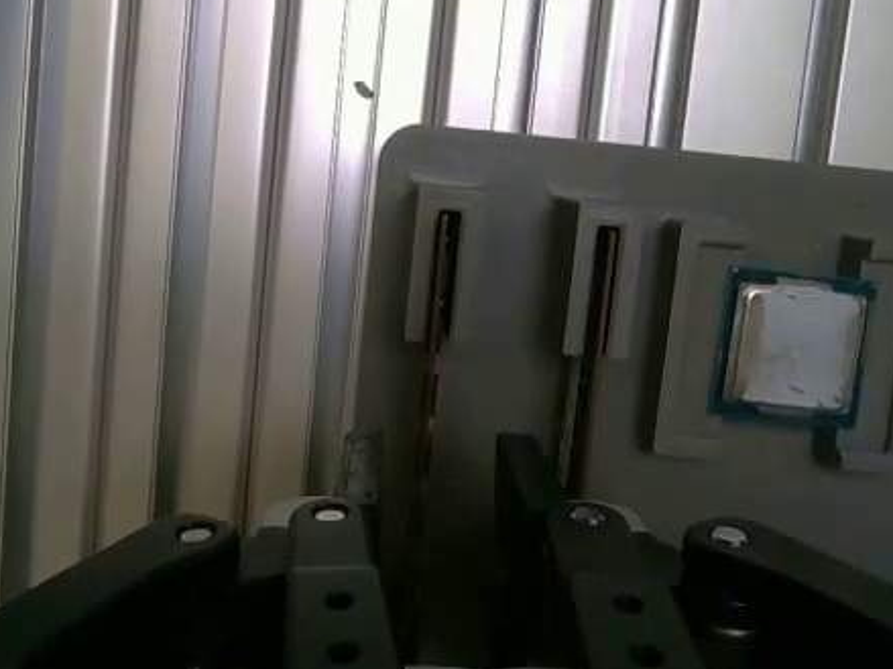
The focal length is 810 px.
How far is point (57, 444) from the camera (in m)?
0.212
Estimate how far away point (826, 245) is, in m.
0.200
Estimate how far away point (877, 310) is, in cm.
19.5
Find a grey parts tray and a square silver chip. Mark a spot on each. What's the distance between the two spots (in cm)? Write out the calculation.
Grey parts tray: at (550, 279), depth ≈ 20.0 cm
Square silver chip: at (798, 330), depth ≈ 19.2 cm
Gap in the image plane ≈ 5.9 cm
Depth gap = 20.0 − 19.2 = 0.8 cm
Total distance = √(gap in the image plane² + depth gap²) = √(5.9² + 0.8²) = 6.0 cm
